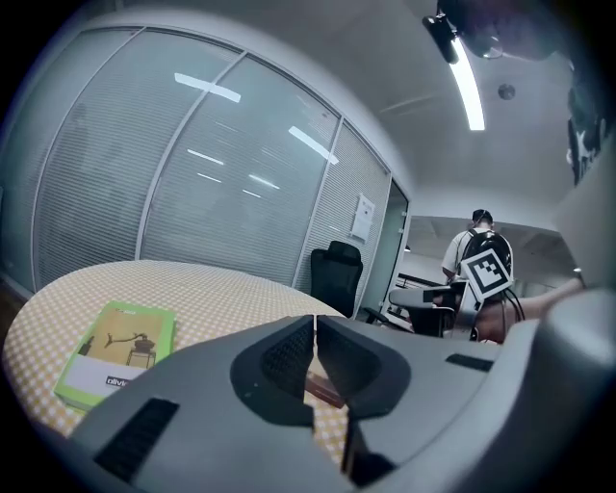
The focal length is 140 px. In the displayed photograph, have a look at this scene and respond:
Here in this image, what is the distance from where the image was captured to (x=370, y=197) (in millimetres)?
1599

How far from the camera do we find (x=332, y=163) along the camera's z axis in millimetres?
1210

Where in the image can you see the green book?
(117,351)

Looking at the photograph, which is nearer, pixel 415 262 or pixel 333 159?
pixel 333 159

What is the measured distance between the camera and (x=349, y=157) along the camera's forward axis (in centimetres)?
132.6

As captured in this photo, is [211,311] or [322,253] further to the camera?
[322,253]

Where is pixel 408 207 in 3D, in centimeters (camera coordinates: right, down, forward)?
(183.5, -72.2, 234.8)

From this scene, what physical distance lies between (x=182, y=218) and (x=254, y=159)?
57.9cm

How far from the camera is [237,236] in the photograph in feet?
2.87

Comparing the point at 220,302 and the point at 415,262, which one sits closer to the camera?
the point at 220,302

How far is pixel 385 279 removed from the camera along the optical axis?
2.33m

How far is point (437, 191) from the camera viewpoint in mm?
2023

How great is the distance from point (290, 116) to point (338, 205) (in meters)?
0.86

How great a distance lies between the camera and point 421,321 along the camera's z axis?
7.58 inches

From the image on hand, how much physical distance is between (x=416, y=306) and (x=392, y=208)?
272.5cm

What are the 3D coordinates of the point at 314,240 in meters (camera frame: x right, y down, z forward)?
(0.040, -0.052, 1.222)

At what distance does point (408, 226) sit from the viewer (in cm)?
235.5

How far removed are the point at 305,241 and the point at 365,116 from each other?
5.691ft
